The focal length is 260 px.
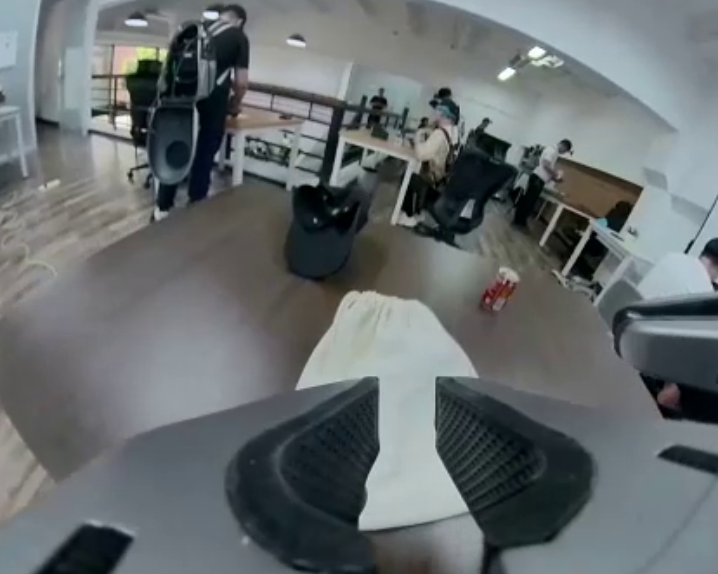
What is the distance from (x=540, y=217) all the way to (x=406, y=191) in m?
3.838

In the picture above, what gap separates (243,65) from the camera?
3.936 feet

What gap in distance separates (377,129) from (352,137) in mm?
385

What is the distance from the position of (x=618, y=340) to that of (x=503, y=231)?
384.6 cm

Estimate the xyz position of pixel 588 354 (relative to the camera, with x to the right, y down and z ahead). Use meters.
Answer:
(0.509, 0.174, 0.456)

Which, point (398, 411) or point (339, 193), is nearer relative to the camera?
point (398, 411)

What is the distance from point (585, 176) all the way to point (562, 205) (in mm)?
1161

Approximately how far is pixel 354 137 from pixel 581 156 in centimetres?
401.9

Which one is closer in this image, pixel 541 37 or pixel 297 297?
pixel 297 297

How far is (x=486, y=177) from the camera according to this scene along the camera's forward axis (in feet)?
5.388

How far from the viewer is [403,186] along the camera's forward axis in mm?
2337

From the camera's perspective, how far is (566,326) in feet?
1.726

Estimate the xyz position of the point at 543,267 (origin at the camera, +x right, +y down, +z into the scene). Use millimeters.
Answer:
(2188, -178, 2640)

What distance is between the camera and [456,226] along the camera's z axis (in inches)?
78.87

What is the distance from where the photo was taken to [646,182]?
180.8 cm

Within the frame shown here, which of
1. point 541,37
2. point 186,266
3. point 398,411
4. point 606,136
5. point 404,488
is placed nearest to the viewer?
point 404,488

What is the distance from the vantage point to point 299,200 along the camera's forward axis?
0.587m

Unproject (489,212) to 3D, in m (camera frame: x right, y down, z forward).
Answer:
(2.208, -1.246, 3.942)

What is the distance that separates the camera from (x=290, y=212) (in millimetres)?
686

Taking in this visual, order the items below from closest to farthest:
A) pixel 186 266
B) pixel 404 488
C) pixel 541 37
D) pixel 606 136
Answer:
pixel 404 488
pixel 186 266
pixel 541 37
pixel 606 136

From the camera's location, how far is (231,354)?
0.342 m

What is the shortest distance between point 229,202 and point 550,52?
2842mm

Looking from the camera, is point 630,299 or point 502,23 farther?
point 502,23
